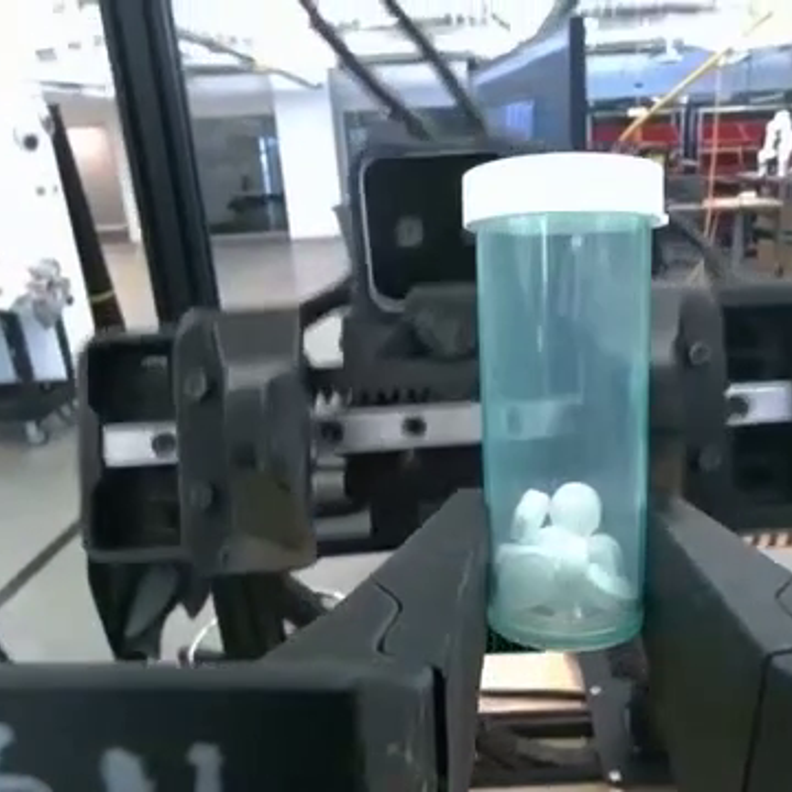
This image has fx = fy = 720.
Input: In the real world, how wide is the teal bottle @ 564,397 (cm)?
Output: 2.3 centimetres
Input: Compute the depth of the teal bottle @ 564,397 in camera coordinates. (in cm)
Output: 9.5 centimetres
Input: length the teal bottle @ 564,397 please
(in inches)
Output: 2.6 inches
